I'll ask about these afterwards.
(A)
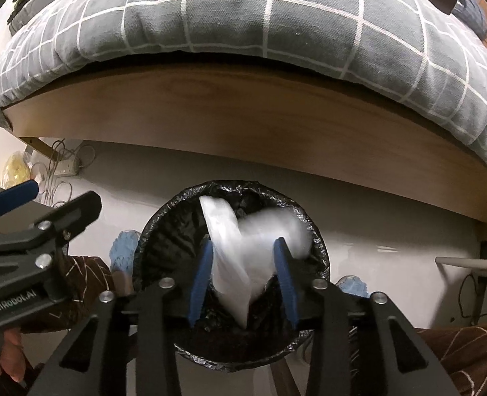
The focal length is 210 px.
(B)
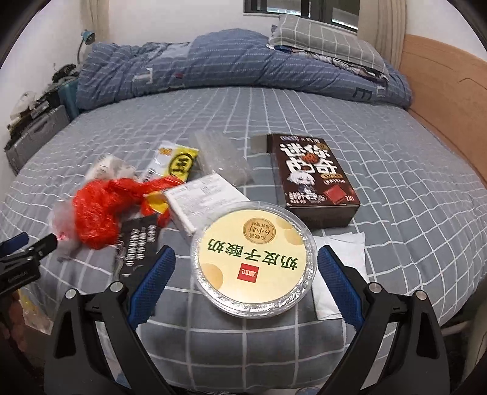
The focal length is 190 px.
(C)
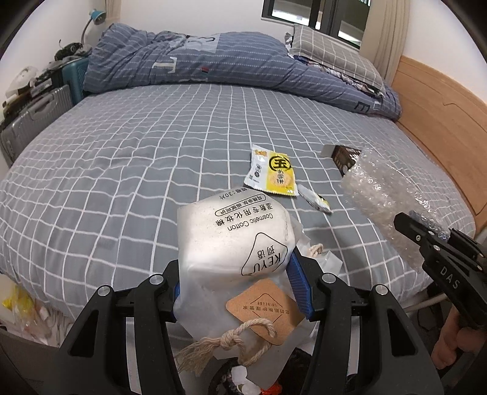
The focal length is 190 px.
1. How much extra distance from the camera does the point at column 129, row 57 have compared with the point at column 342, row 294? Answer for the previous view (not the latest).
~0.60m.
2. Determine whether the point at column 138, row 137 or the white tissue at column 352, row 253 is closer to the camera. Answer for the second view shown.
The white tissue at column 352, row 253.
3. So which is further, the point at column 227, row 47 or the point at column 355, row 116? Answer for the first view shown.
The point at column 355, row 116.
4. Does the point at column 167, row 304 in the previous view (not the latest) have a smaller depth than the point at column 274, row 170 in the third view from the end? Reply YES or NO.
YES.
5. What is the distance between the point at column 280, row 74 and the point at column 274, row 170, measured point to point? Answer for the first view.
~0.42m.
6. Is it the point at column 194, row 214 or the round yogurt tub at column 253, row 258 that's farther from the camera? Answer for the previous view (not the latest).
The point at column 194, row 214.
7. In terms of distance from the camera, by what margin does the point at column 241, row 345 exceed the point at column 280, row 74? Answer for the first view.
~0.13m.
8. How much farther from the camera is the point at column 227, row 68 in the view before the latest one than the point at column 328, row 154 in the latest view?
0.28m.
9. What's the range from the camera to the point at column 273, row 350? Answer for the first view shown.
~0.23m.
